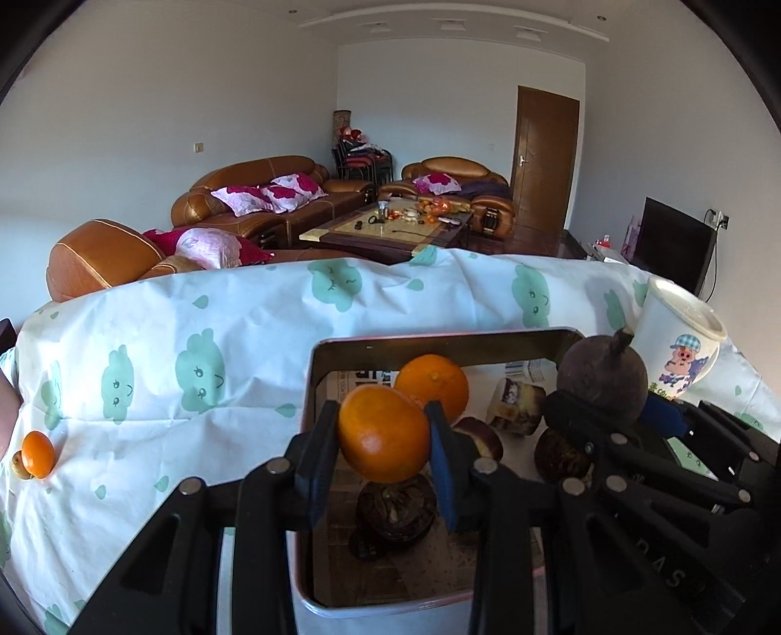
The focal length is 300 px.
the orange at (383, 431) camera depth: 95 mm
required jaw opening for the orange at (383, 431): 32 mm
camera-to-brownish fruit at (600, 369) distance: 103 mm
